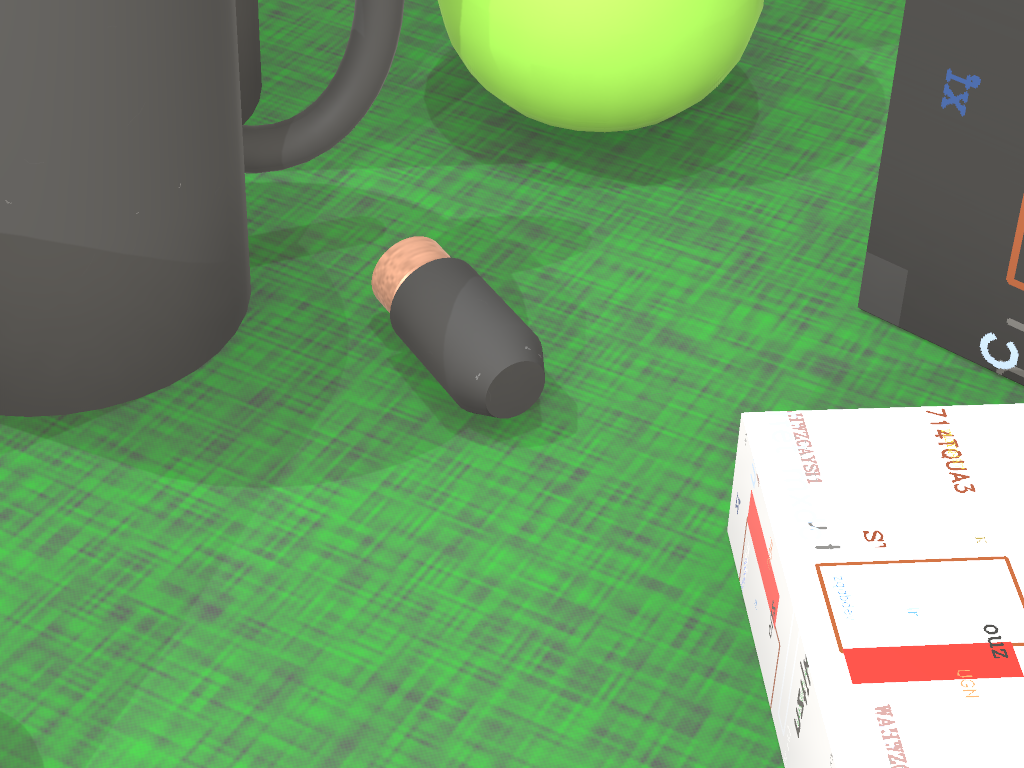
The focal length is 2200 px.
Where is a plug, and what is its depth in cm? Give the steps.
Pixel: (460, 329)
Edges: (422, 363), (496, 293)
Apparent span = sqrt((496 - 422)^2 + (363 - 293)^2) = 102 px
Actual span ≈ 2.0 cm
Depth = focal length * actual span / apparent span = 2200 * 2.0 / 102 = 43.1 cm
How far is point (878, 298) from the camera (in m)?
0.46
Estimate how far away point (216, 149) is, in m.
0.42
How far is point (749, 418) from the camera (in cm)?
38.7
